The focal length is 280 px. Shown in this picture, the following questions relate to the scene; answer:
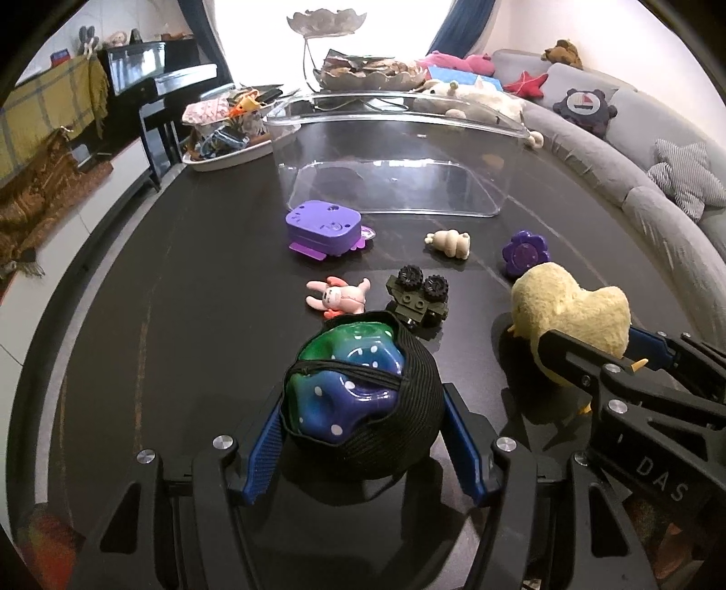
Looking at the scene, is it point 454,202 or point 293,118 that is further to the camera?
point 454,202

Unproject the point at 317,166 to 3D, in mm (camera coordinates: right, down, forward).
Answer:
(-38, -122, 205)

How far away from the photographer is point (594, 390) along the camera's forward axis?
0.262ft

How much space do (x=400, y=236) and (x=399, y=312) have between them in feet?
0.308

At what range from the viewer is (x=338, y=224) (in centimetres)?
19.1

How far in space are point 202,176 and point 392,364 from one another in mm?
423

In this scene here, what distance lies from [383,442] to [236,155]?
1.354 ft

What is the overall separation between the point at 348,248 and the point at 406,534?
0.598 feet

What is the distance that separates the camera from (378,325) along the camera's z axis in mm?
100

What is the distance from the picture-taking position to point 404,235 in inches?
8.88

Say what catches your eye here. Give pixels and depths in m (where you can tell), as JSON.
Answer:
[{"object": "black mesh pouch", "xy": [390, 436]}, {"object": "green-blue spotted toy", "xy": [350, 381], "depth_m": 0.083}, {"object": "black-wheeled green car", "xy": [420, 297], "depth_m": 0.156}, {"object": "dark table", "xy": [182, 318], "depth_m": 0.176}, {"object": "tiered dish", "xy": [363, 73]}, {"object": "grey sofa", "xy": [631, 136]}]

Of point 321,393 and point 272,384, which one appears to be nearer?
point 321,393

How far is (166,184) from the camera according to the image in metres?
1.311

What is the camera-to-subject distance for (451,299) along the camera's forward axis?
184 mm

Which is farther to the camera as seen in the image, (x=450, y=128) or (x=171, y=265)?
(x=171, y=265)

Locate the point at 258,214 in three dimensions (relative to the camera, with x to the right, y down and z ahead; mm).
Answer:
(-104, -101, 252)

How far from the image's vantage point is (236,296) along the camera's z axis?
0.187 metres

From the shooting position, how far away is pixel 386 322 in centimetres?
10.3
